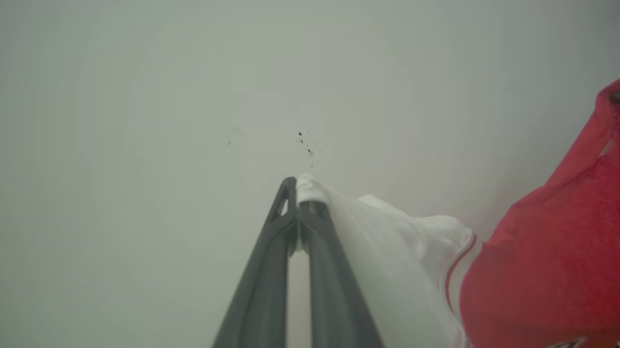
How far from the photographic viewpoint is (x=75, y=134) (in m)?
0.376

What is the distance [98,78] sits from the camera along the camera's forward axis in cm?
37.3

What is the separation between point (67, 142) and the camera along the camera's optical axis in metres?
0.377

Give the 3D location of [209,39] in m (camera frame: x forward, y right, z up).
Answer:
(0.374, -0.160, 0.205)

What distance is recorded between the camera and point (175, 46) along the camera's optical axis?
1.222ft

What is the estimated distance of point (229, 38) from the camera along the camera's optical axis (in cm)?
37.5

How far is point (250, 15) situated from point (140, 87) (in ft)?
0.701

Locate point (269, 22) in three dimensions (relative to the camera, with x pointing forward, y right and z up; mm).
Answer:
(376, -65, 233)

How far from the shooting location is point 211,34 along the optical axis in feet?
1.226

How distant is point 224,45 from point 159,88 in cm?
12.7

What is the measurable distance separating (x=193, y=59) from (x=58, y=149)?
274mm

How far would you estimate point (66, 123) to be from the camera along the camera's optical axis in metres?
0.376

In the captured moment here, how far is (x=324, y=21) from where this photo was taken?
38.3 cm

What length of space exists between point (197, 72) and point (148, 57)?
0.084 meters

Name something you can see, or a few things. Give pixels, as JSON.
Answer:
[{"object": "garment", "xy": [542, 261]}]
